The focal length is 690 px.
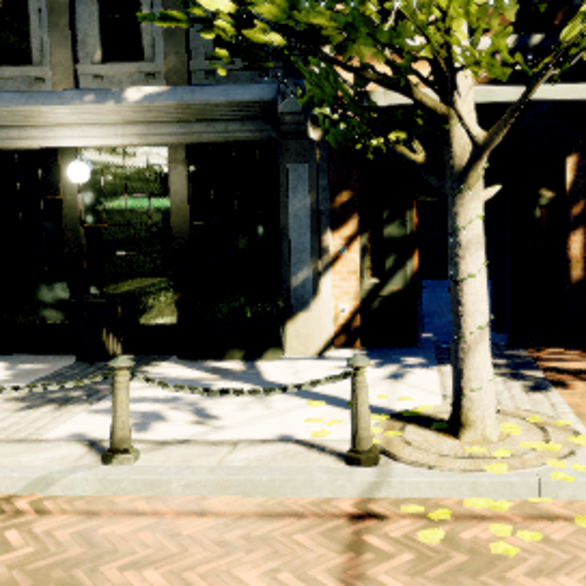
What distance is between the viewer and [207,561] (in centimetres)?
444

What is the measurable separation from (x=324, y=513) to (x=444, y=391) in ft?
9.84

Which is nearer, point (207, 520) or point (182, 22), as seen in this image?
point (207, 520)

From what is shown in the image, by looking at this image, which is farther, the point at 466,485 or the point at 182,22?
the point at 182,22

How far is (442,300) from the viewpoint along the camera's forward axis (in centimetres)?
1479

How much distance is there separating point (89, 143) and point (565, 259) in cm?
686

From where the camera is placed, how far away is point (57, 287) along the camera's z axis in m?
10.5

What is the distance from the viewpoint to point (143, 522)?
5.05 metres

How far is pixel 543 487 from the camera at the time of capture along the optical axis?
16.3 ft

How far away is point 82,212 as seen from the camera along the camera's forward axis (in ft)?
33.6

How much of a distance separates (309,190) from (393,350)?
101 inches

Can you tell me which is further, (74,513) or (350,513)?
(74,513)

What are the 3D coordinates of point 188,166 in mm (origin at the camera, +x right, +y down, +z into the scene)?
(-1408, -1774, 9875)

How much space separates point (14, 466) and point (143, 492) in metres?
1.17

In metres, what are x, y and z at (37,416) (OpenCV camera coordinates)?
(-2.54, 1.26, 7.36)

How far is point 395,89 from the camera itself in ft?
18.4

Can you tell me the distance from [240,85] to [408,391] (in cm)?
469

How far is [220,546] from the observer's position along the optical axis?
15.2ft

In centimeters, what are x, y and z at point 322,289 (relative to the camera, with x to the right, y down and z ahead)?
(47, -5, 988)

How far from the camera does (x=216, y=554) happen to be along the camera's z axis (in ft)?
14.8

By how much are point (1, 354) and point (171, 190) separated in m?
3.56
